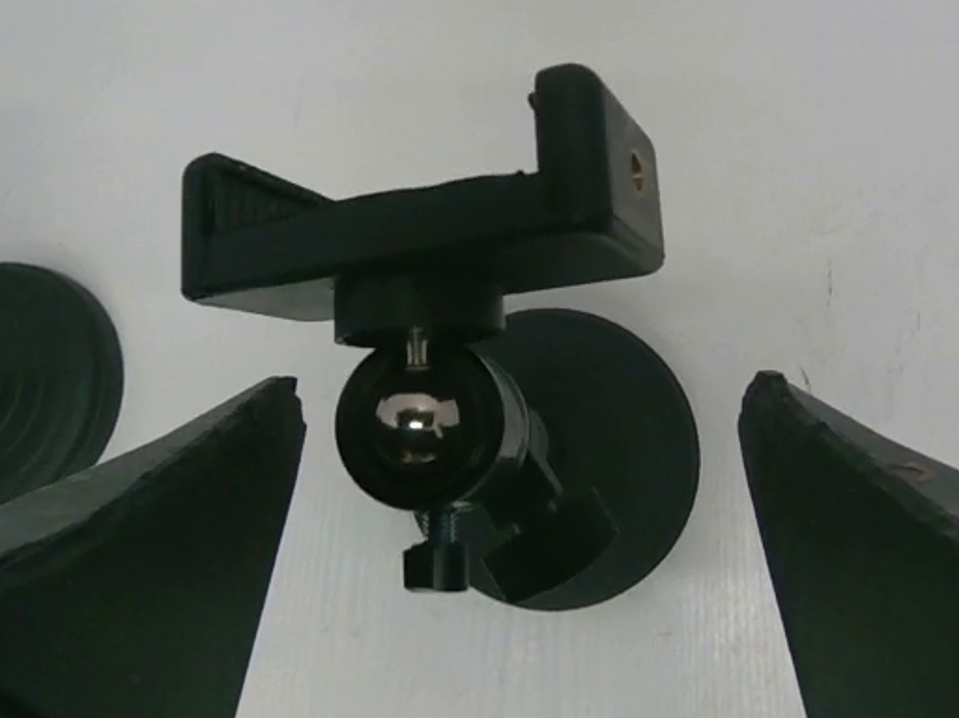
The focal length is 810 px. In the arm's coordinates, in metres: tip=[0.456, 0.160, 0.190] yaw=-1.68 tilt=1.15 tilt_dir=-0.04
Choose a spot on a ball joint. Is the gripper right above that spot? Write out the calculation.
Ball joint: pixel (421, 419)
Where the gripper would land: (523, 391)
Gap right in the picture ≈ -0.012 m
Gap up in the picture ≈ -0.007 m
Picture right, in the arm's axes = (cos(yaw), sin(yaw)) = (cos(-1.68), sin(-1.68)) = (-0.109, -0.994)
Picture up, in the arm's axes = (-sin(yaw), cos(yaw)) = (0.994, -0.109)
Move = gap right * picture right + gap up * picture up = -0.012 * (-0.109, -0.994) + (-0.007) * (0.994, -0.109) = (-0.006, 0.013) m
Target = tip + move = (0.456, 0.160) + (-0.006, 0.013) = (0.450, 0.173) m
Distance to move = sqrt((-0.006)^2 + 0.013^2) = 0.014 m
Lined up (within 0.02 m)? 0.014 < 0.02, so yes
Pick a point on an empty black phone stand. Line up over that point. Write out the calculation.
Empty black phone stand: pixel (427, 227)
Where the gripper would land: (523, 391)
Gap right in the picture ≈ -0.007 m
Gap up in the picture ≈ 0.017 m
Picture right, in the arm's axes = (cos(yaw), sin(yaw)) = (cos(-1.68), sin(-1.68)) = (-0.109, -0.994)
Picture up, in the arm's axes = (-sin(yaw), cos(yaw)) = (0.994, -0.109)
Move = gap right * picture right + gap up * picture up = -0.007 * (-0.109, -0.994) + 0.017 * (0.994, -0.109) = (0.018, 0.005) m
Target = tip + move = (0.456, 0.160) + (0.018, 0.005) = (0.474, 0.165) m
Distance to move = sqrt(0.018^2 + 0.005^2) = 0.019 m
Lined up to begin with (within 0.02 m)? 0.019 < 0.02, so yes
